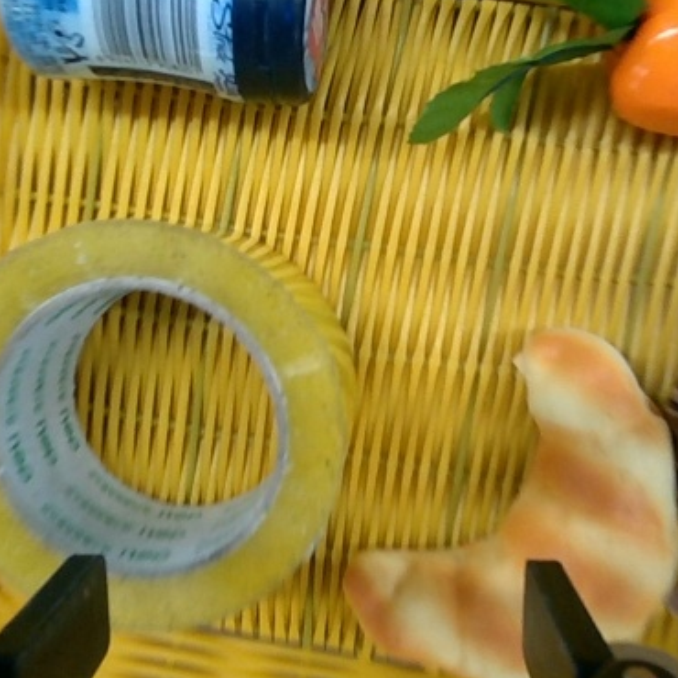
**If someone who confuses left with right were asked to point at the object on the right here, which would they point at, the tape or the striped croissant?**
The tape.

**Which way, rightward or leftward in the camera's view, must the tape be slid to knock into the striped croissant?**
Rightward.

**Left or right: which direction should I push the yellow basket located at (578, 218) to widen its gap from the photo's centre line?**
Right.

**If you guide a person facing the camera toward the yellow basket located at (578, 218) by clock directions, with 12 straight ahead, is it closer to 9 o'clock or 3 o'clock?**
9 o'clock.

